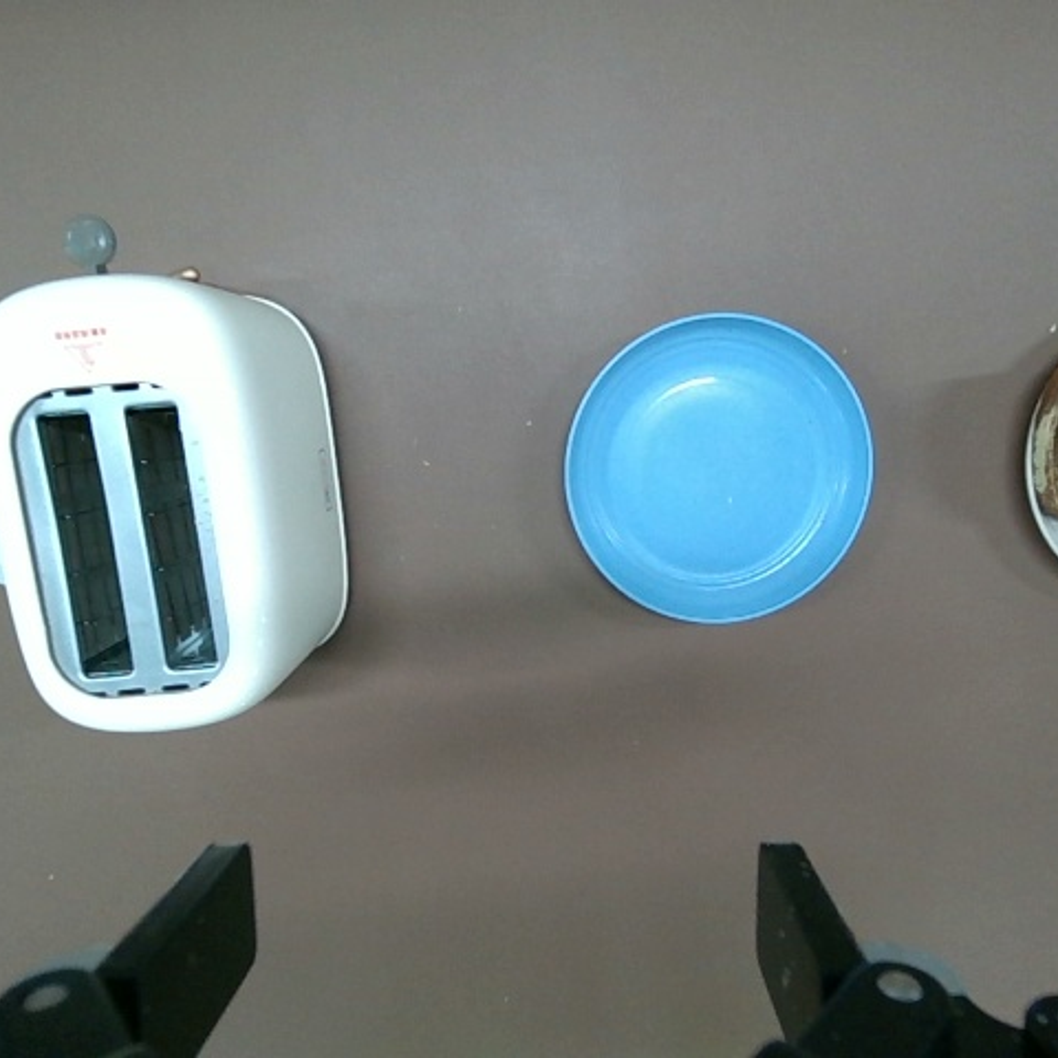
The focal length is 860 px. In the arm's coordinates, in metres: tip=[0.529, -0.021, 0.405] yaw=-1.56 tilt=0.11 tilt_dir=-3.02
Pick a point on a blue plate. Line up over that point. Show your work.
Blue plate: at (719, 452)
Going straight down, the gripper lands at: (539, 512)
Gap right in the picture: about 0.119 m
Gap up in the picture: about 0.038 m
Picture right, in the arm's axes = (cos(yaw), sin(yaw)) = (cos(-1.56), sin(-1.56)) = (0.011, -1.000)
Picture up, in the arm's axes = (-sin(yaw), cos(yaw)) = (1.000, 0.011)
Move = gap right * picture right + gap up * picture up = 0.119 * (0.011, -1.000) + 0.038 * (1.000, 0.011) = (0.039, -0.119) m
Target = tip + move = (0.529, -0.021) + (0.039, -0.119) = (0.568, -0.140) m
Distance to move = sqrt(0.039^2 + (-0.119)^2) = 0.125 m
Lined up before the move (within 0.02 m)? 0.125 >= 0.02, so no
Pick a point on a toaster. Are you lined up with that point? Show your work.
Toaster: at (162, 545)
Going straight down, the gripper lands at: (539, 512)
Gap right in the picture: about -0.182 m
Gap up in the picture: about 0.013 m (measured in the arm's xy plane; from this camera angle, the point appears below the landing spot)
Picture right, in the arm's axes = (cos(yaw), sin(yaw)) = (cos(-1.56), sin(-1.56)) = (0.011, -1.000)
Picture up, in the arm's axes = (-sin(yaw), cos(yaw)) = (1.000, 0.011)
Move = gap right * picture right + gap up * picture up = -0.182 * (0.011, -1.000) + 0.013 * (1.000, 0.011) = (0.011, 0.182) m
Target = tip + move = (0.529, -0.021) + (0.011, 0.182) = (0.540, 0.161) m
Distance to move = sqrt(0.011^2 + 0.182^2) = 0.182 m
Lined up (within 0.02 m)? 0.182 >= 0.02, so no
